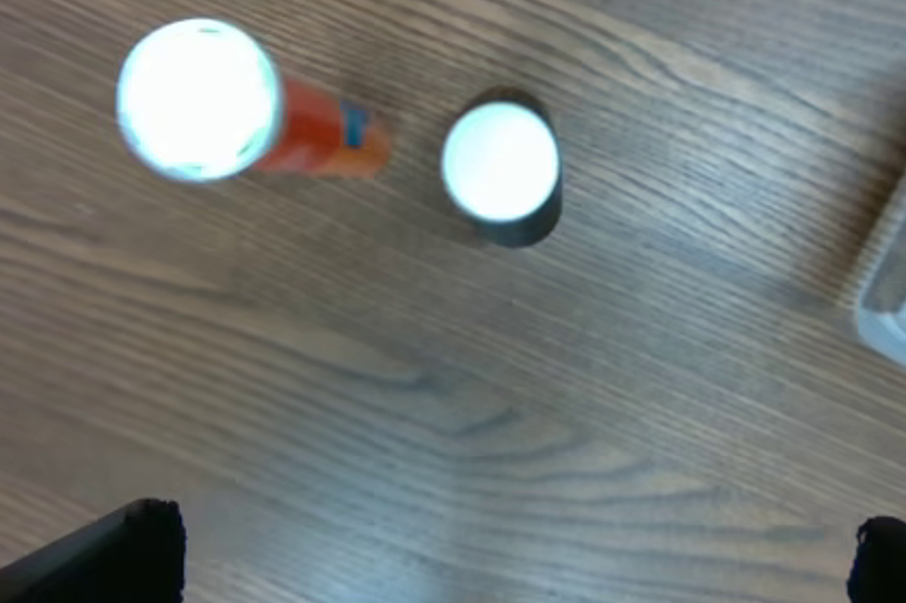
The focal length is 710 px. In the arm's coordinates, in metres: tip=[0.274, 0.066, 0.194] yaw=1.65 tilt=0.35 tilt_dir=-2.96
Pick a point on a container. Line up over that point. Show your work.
Container: pixel (221, 117)
Where the gripper would land: (530, 324)
Error right in the image ~ -0.065 m
Error up in the image ~ 0.064 m
Image right, in the arm's axes = (cos(yaw), sin(yaw)) = (cos(1.65), sin(1.65)) = (-0.079, 0.997)
Image up, in the arm's axes = (-sin(yaw), cos(yaw)) = (-0.997, -0.079)
Move = error right * image right + error up * image up = -0.065 * (-0.079, 0.997) + 0.064 * (-0.997, -0.079) = (-0.059, -0.070) m
New position = tip + move = (0.274, 0.066) + (-0.059, -0.070) = (0.215, -0.004) m
Length of the move = sqrt((-0.059)**2 + (-0.070)**2) = 0.092 m
Lined up before the move (within 0.02 m)? 0.092 >= 0.02, so no
